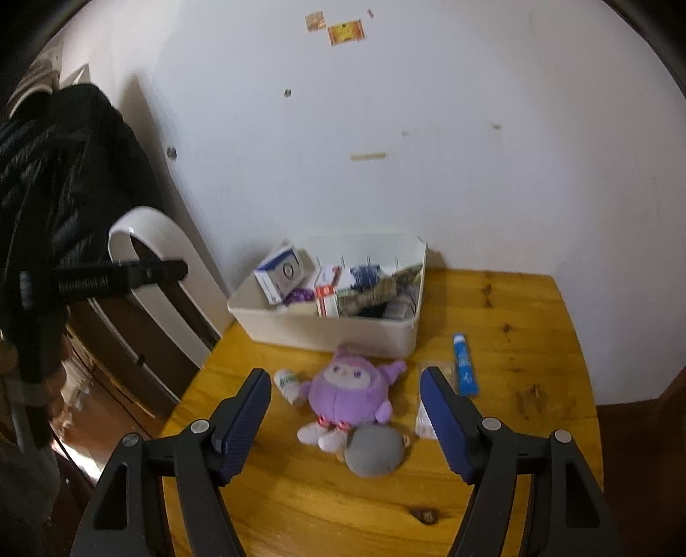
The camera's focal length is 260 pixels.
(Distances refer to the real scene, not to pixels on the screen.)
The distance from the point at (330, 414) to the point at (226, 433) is 23 centimeters.
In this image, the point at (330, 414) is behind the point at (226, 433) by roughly 21 centimeters.
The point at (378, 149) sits 42 centimeters from the camera.
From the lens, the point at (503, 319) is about 38 centimeters away.
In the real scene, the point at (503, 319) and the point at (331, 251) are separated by 38 centimeters, point to point.
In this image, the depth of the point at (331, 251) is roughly 58 centimeters.
